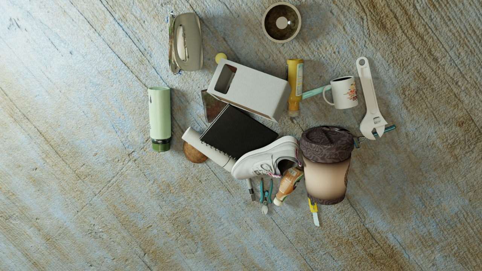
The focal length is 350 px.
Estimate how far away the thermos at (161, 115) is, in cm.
123.8
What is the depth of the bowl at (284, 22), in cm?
108.4
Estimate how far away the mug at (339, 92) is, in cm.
111.4
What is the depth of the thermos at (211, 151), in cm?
124.1
